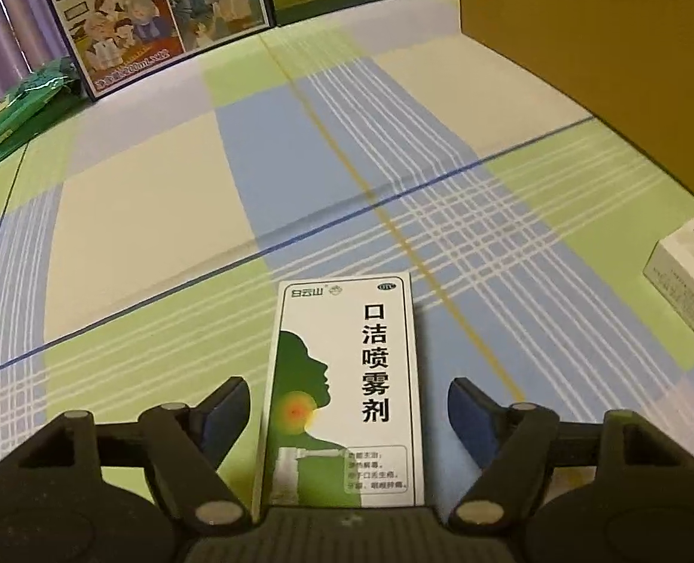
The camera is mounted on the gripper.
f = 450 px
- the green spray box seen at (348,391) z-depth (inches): 6
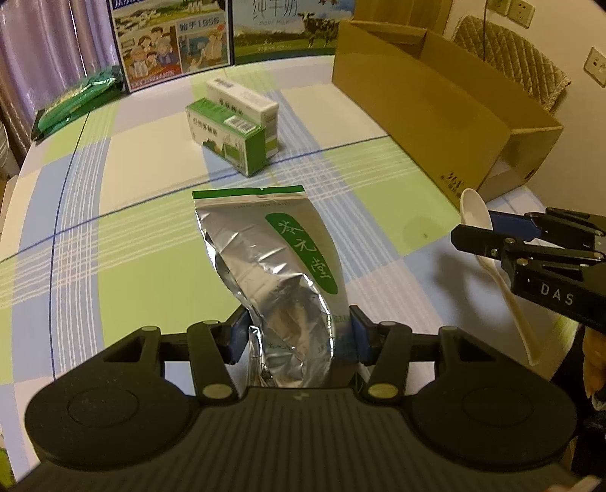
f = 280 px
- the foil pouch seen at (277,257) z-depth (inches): 5
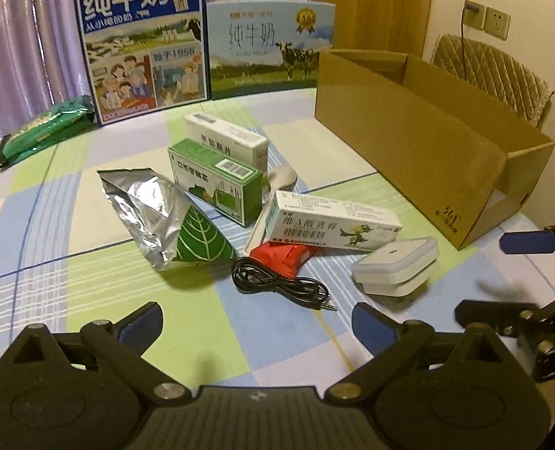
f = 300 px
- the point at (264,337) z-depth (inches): 9
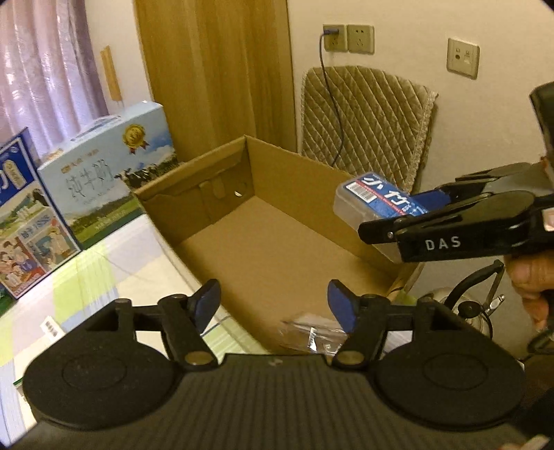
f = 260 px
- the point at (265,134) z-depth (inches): 34
